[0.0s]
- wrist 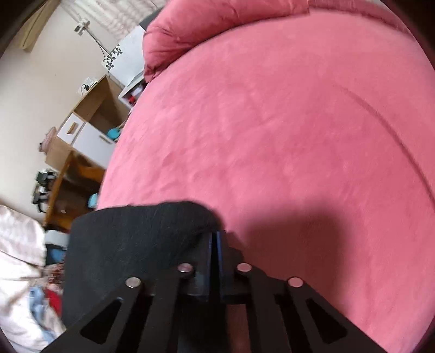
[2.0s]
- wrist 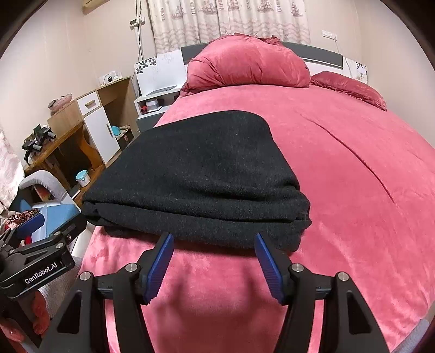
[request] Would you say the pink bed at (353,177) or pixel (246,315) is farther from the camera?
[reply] pink bed at (353,177)
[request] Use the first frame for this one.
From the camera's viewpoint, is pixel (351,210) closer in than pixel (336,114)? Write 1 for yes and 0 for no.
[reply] 1
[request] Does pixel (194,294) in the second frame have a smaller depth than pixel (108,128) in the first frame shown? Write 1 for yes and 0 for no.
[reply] 1
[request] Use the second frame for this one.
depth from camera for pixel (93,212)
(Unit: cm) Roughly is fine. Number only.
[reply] 18
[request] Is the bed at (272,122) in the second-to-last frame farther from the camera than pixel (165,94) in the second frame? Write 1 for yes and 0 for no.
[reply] 0
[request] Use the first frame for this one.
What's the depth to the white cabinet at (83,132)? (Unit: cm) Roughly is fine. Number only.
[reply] 96
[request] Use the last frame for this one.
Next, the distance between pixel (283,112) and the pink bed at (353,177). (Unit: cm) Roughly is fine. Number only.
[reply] 33
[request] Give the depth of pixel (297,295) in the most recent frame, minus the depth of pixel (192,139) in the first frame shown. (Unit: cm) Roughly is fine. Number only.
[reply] -16
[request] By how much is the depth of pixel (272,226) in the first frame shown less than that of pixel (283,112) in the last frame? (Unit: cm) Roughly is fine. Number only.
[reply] 36
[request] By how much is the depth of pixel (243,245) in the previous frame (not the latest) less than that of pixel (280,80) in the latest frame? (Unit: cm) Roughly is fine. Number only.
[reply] 76
